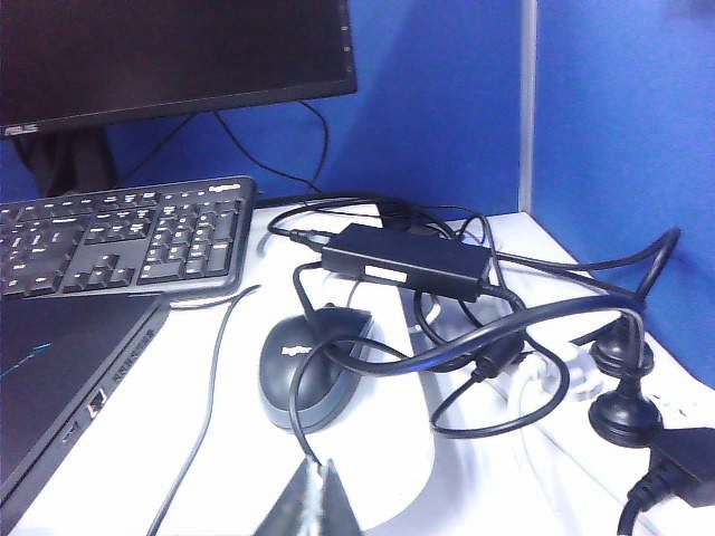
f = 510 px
- the laptop horizontal offset from tool tip: 18.0 centimeters left
- TCP lateral offset to the keyboard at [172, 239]: 16.9 centimeters left
- fingertip distance (the grey mouse): 17.0 centimeters
- tool tip to the keyboard along axis: 33.4 centimeters
